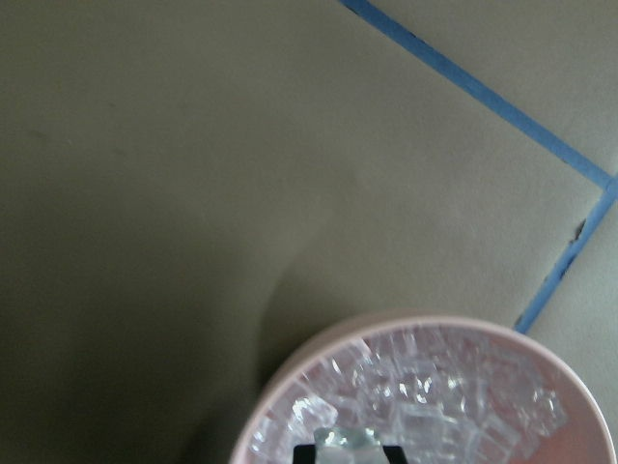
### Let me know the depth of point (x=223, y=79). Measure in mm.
I'd say 280 mm.

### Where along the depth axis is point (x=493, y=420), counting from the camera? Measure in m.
It's roughly 0.256 m from the lens.

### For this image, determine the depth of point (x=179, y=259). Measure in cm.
Roughly 29.3 cm.

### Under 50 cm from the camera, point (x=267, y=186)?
Yes.

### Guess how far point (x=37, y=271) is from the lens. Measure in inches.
Approximately 11.3 in.

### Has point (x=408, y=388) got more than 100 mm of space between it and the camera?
Yes.

